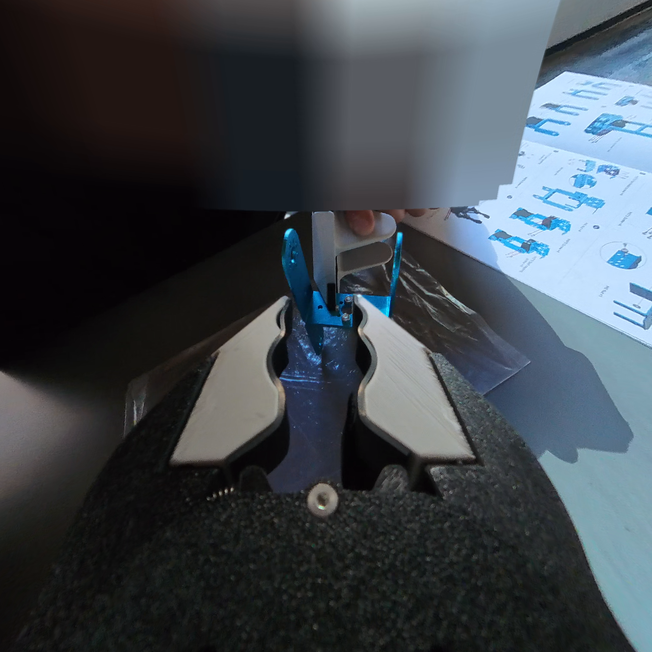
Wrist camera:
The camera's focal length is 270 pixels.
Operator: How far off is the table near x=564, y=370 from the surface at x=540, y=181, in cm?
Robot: ~23.0 cm
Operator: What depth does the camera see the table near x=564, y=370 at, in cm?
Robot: ~20.8 cm
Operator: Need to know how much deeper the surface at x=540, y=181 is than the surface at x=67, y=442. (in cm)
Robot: ~7.3 cm
